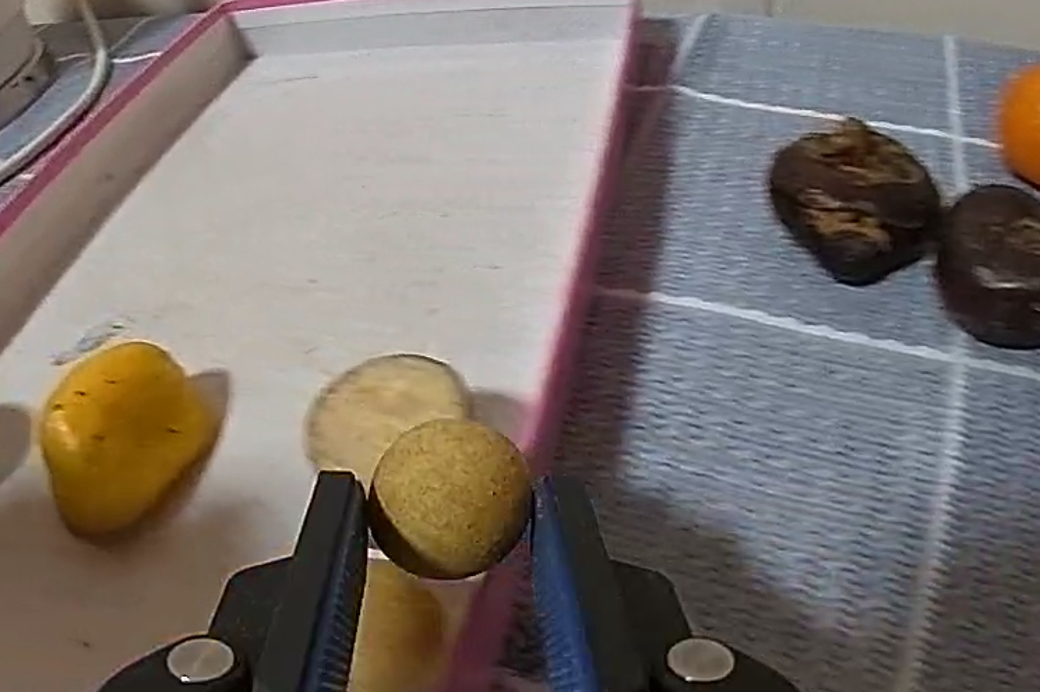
Q1. If I poke the blue checked cloth at <902, 511> on its left side, will it slide toward the centre of the photo?
A1. no

Q2. If you stood where the camera is, facing the same way, which way, right or left, would you turn your head to look straight at the blue checked cloth at <902, 511>?
A2. right

